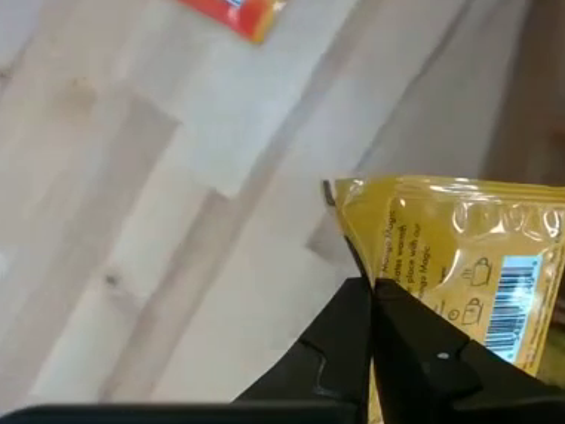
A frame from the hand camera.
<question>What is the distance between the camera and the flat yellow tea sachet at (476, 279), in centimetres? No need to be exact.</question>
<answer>12</answer>
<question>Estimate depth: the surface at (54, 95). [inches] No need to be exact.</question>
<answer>10</answer>
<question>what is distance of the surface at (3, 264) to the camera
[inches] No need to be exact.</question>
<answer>11</answer>
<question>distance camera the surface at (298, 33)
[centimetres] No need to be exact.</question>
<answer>24</answer>
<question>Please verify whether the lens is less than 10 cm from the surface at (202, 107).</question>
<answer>No</answer>
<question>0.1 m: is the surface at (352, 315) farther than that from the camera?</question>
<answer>No</answer>
